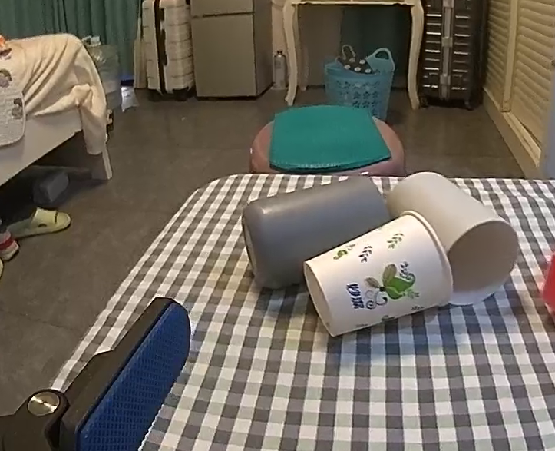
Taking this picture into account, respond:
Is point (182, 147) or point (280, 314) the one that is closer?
point (280, 314)

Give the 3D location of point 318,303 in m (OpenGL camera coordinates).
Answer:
(0.025, -0.051, -0.306)

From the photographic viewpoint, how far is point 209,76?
278.7cm

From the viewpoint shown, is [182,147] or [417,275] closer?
[417,275]

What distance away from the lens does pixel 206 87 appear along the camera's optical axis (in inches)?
111.49

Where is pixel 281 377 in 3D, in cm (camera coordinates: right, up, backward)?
(0.0, -9.5, -28.8)

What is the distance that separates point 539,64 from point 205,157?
1405mm

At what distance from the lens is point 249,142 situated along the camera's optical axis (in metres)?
2.161

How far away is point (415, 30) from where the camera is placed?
7.414ft

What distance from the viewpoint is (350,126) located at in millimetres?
819

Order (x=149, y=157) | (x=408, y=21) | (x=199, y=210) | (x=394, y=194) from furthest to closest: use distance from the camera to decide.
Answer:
(x=408, y=21) → (x=149, y=157) → (x=199, y=210) → (x=394, y=194)

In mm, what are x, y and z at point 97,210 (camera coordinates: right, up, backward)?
(-665, 41, -1646)

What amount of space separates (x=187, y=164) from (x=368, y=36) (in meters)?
1.389

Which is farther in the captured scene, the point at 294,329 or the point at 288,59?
the point at 288,59

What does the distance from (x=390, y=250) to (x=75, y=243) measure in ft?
4.509

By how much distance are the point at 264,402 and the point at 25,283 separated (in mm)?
1245

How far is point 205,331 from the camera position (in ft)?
1.083

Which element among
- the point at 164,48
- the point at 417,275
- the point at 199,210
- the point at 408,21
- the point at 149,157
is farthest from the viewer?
the point at 164,48

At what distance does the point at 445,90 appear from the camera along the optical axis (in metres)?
2.387

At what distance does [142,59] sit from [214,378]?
3.091 m

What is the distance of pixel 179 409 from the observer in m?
0.269

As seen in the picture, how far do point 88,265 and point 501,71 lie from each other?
201.5cm

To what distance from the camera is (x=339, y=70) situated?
6.730ft
